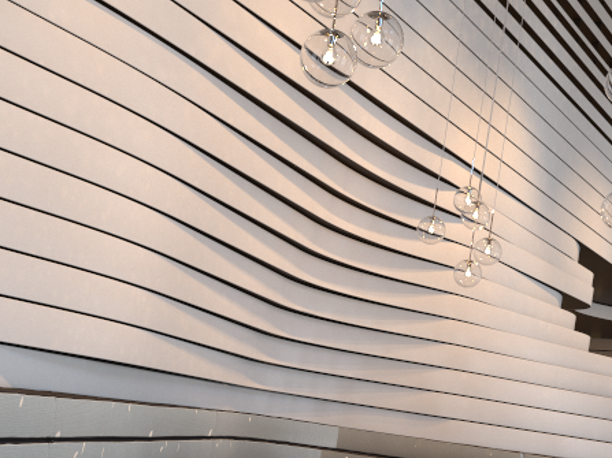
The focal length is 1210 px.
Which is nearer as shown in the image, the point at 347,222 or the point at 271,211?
the point at 271,211

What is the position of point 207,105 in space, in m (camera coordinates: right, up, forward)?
(-0.47, 0.58, 5.93)

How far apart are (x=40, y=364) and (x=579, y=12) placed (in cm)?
716

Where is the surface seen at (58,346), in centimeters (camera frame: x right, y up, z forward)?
(-102, -48, 495)

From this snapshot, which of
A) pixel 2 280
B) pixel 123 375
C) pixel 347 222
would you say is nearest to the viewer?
pixel 2 280

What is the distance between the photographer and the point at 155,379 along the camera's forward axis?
6.34 meters

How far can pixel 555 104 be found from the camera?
33.7 feet

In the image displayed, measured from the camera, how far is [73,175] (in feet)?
16.6

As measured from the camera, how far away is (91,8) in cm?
508

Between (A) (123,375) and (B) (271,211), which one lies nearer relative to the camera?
(A) (123,375)

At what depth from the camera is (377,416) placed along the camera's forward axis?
8630 millimetres

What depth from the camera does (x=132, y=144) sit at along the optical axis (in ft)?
17.6

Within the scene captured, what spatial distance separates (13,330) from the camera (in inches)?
186

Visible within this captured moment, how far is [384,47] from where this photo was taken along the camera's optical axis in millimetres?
3764

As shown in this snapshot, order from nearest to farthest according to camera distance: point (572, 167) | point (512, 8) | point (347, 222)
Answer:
1. point (347, 222)
2. point (512, 8)
3. point (572, 167)

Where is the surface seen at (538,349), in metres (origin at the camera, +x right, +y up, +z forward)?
(1.83, -0.94, 9.45)

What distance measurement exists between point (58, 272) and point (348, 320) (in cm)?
366

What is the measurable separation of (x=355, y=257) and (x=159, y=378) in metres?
2.13

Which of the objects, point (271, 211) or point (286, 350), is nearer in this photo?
point (271, 211)

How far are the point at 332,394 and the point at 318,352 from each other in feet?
1.19

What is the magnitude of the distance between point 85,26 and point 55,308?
3.83ft

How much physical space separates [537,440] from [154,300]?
169 inches

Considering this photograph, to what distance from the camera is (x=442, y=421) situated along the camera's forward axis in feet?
28.7
